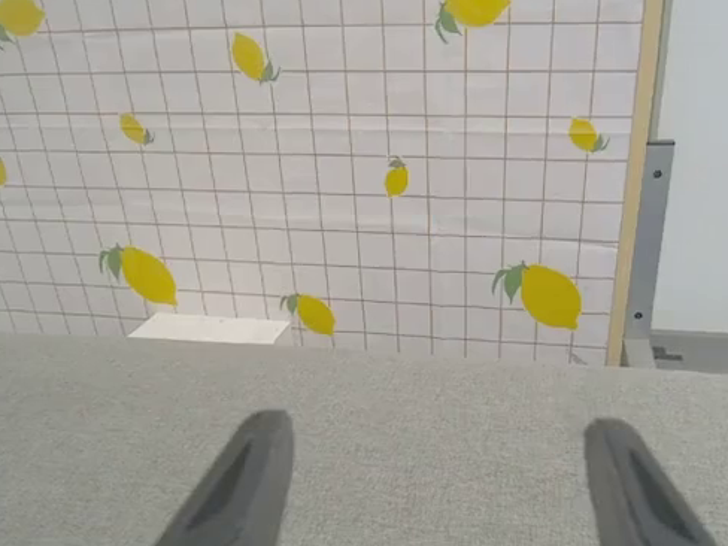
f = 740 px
What's the camera depth reading for the point at (691, 409)?
Approximately 41.3 cm
What's the camera depth reading for the point at (208, 266)?
Approximately 108.9 cm
What's the camera depth reading for the point at (412, 349)?
Approximately 104.0 cm
What's the camera depth reading for the point at (187, 270)?
Approximately 110.3 cm
What's the camera depth reading for the point at (427, 240)?
Approximately 98.7 cm
